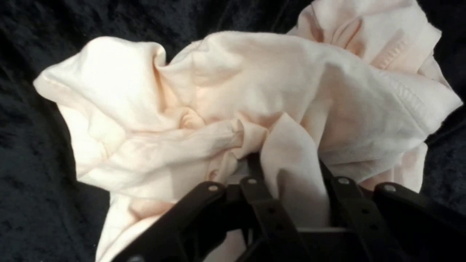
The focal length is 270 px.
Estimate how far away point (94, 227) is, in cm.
20.6
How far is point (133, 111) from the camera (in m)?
0.150
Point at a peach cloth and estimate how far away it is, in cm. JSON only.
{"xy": [330, 91], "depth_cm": 13.9}
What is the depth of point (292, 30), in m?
0.175
